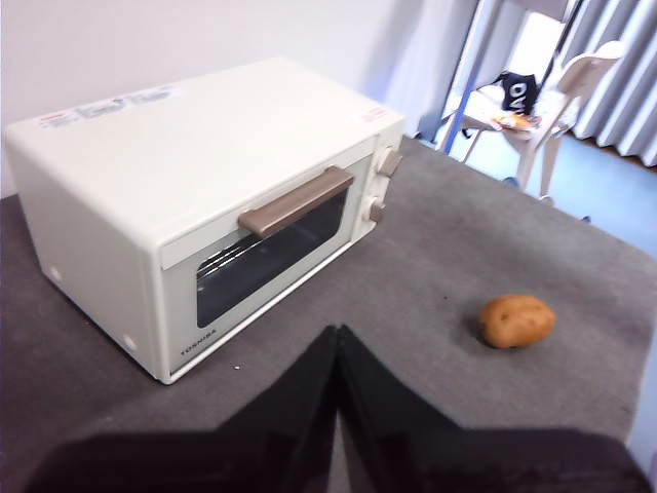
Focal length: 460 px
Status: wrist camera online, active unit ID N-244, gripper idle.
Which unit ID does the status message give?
The active unit ID is N-244.
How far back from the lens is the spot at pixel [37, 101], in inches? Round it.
About 23 in from the camera.
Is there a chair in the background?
Yes, there is
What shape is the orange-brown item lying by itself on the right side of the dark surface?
A rounded, lumpy oval
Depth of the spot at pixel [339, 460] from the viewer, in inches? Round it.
I'd say 17 in.
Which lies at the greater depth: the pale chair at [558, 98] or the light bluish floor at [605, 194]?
Looks like the light bluish floor.
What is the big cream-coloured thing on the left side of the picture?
A toaster oven
